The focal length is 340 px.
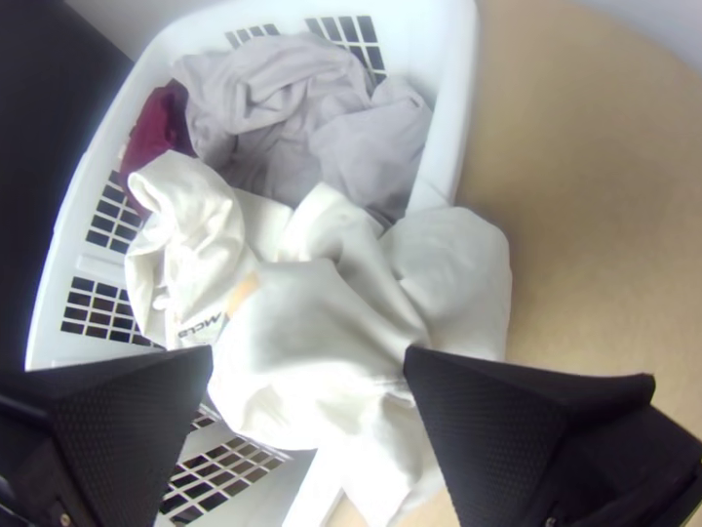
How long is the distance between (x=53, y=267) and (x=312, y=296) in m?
0.392

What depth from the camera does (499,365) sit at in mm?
72

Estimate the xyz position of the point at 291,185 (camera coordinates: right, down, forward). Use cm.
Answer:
(-6.5, -8.6, 36.0)

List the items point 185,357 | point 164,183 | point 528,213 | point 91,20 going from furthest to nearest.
point 91,20, point 164,183, point 528,213, point 185,357

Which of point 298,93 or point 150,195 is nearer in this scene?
point 150,195

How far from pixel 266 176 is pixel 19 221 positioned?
18.30 inches

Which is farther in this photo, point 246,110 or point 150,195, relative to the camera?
point 246,110

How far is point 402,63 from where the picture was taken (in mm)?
316

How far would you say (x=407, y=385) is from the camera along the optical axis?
4.16 inches

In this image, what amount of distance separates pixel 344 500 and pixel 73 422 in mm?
169

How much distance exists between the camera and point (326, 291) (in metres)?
0.115

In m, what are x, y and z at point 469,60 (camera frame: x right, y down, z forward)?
(0.084, -0.135, 0.188)

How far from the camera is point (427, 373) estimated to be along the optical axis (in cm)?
9.3

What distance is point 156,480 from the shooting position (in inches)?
2.38

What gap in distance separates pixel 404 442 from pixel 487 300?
0.221 feet

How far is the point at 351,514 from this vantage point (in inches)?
6.15

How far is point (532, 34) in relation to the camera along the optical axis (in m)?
0.209

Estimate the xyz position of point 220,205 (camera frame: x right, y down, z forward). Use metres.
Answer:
(-0.107, -0.049, 0.261)

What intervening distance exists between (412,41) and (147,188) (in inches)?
11.44

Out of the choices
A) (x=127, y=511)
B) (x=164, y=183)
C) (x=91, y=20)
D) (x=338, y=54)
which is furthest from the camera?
(x=91, y=20)

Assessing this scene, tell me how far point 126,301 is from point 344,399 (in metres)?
0.436

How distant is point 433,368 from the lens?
3.57 inches

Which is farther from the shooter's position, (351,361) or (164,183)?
(164,183)
